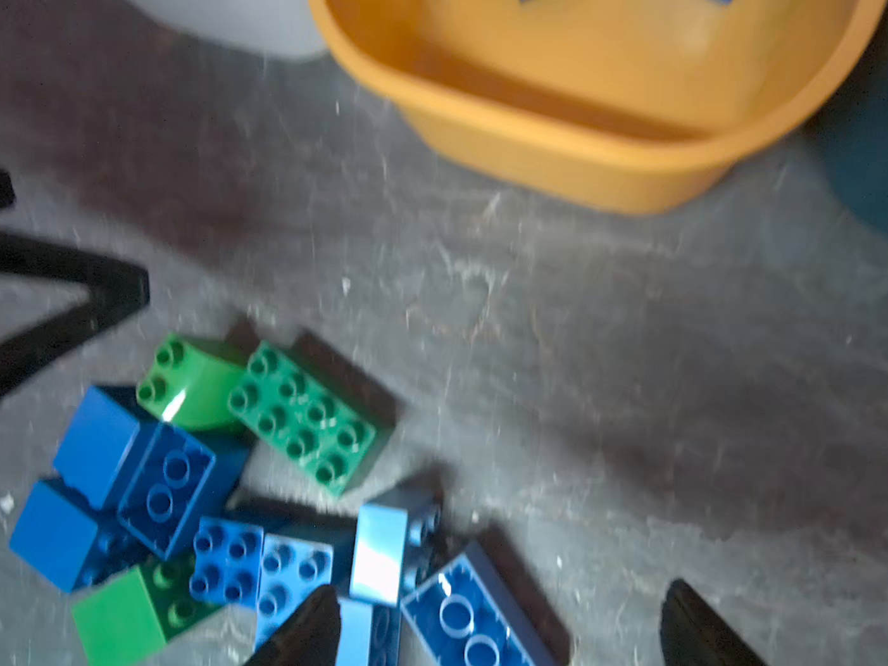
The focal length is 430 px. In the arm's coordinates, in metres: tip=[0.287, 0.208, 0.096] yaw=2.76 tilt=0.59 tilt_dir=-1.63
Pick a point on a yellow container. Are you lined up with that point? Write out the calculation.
Yellow container: at (600, 101)
Spot straight below the gripper: (533, 517)
Offset right in the image ~ 0.032 m
Offset up in the image ~ 0.160 m
Image right, in the arm's axes = (cos(yaw), sin(yaw)) = (cos(2.76), sin(2.76)) = (-0.928, 0.372)
Image up, in the arm's axes = (-sin(yaw), cos(yaw)) = (-0.372, -0.928)
Move = offset right * image right + offset up * image up = 0.032 * (-0.928, 0.372) + 0.160 * (-0.372, -0.928) = (-0.089, -0.137) m
New position = tip + move = (0.287, 0.208) + (-0.089, -0.137) = (0.198, 0.071) m
Length of the move = sqrt((-0.089)**2 + (-0.137)**2) = 0.163 m
Lined up (within 0.02 m)? 0.163 >= 0.02, so no
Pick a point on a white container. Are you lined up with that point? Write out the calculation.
White container: at (271, 27)
Spot straight below the gripper: (533, 517)
Offset right in the image ~ -0.101 m
Offset up in the image ~ 0.189 m
Image right, in the arm's axes = (cos(yaw), sin(yaw)) = (cos(2.76), sin(2.76)) = (-0.928, 0.372)
Image up, in the arm's axes = (-sin(yaw), cos(yaw)) = (-0.372, -0.928)
Move = offset right * image right + offset up * image up = -0.101 * (-0.928, 0.372) + 0.189 * (-0.372, -0.928) = (0.023, -0.213) m
New position = tip + move = (0.287, 0.208) + (0.023, -0.213) = (0.310, -0.005) m
Length of the move = sqrt(0.023**2 + (-0.213)**2) = 0.214 m
Lined up (within 0.02 m)? 0.214 >= 0.02, so no
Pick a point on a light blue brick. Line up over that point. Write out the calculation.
Light blue brick: at (461, 610)
Spot straight below the gripper: (533, 517)
Offset right in the image ~ -0.026 m
Offset up in the image ~ -0.030 m
Image right, in the arm's axes = (cos(yaw), sin(yaw)) = (cos(2.76), sin(2.76)) = (-0.928, 0.372)
Image up, in the arm's axes = (-sin(yaw), cos(yaw)) = (-0.372, -0.928)
Move = offset right * image right + offset up * image up = -0.026 * (-0.928, 0.372) + (-0.030) * (-0.372, -0.928) = (0.035, 0.018) m
New position = tip + move = (0.287, 0.208) + (0.035, 0.018) = (0.322, 0.226) m
Length of the move = sqrt(0.035**2 + 0.018**2) = 0.039 m
Lined up before the move (within 0.02 m)? 0.039 >= 0.02, so no
